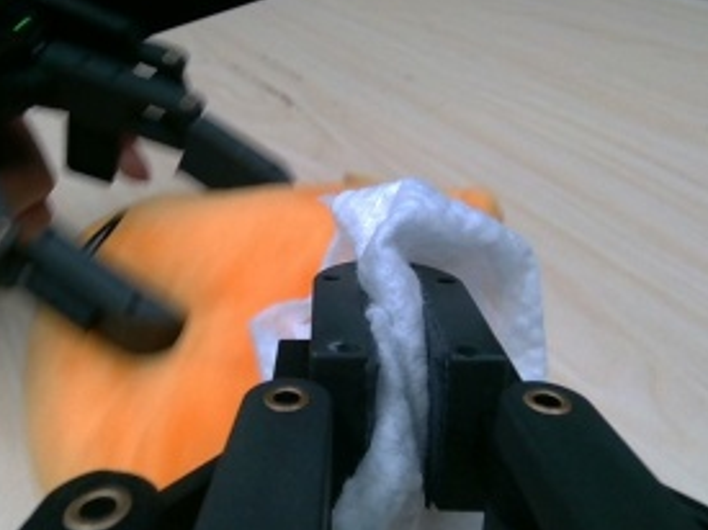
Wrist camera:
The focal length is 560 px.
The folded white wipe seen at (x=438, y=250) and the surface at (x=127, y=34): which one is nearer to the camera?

folded white wipe seen at (x=438, y=250)

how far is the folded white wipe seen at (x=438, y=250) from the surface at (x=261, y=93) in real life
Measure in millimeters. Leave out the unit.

308

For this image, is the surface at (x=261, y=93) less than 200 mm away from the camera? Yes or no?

No.

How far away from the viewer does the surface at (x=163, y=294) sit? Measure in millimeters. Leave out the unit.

133

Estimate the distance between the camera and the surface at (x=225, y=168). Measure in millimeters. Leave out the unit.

176

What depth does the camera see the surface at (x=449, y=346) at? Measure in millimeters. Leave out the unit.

75

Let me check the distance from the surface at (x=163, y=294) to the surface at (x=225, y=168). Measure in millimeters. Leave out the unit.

58

